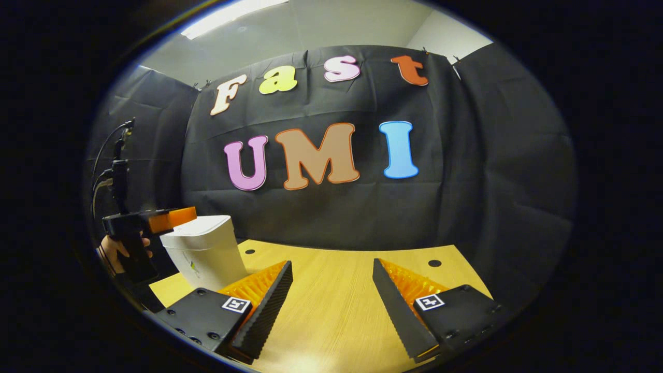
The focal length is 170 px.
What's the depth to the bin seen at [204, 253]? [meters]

Roughly 0.308 m

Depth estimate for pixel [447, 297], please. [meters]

Roughly 0.063 m

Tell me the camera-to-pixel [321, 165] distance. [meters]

Roughly 0.761 m

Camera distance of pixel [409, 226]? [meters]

Roughly 0.720 m

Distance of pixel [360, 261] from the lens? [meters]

Roughly 0.625 m

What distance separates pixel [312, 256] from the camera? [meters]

Roughly 0.702 m

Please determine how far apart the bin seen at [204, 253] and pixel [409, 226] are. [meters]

Roughly 0.787 m

